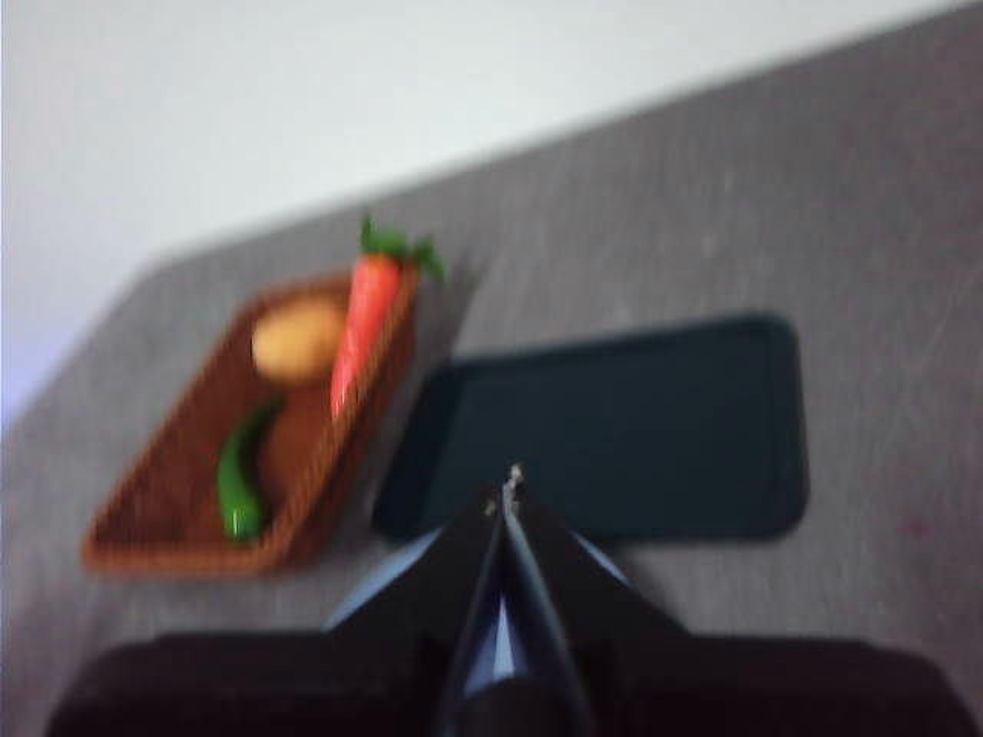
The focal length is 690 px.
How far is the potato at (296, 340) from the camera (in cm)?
56.5
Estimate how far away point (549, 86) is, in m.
0.708
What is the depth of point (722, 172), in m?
0.565
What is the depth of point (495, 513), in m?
0.113
